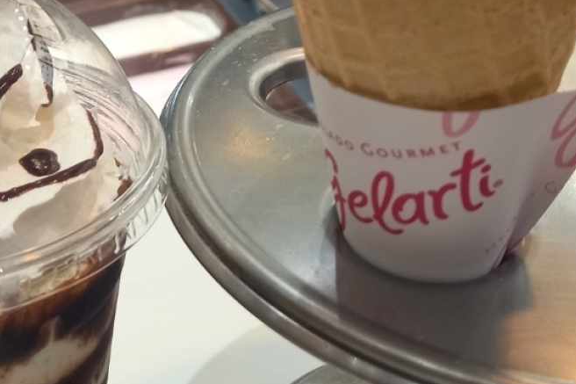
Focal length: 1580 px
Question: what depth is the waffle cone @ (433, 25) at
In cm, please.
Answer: The depth is 29.3 centimetres.

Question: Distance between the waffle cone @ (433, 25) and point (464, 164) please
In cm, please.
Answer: Approximately 2.9 centimetres.

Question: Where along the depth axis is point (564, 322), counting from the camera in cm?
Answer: 29.7 centimetres or so.

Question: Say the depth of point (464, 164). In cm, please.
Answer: Maybe 30.1 centimetres.

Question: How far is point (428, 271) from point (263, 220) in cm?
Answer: About 3.6 centimetres.

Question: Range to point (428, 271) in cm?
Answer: That's 31.4 centimetres.

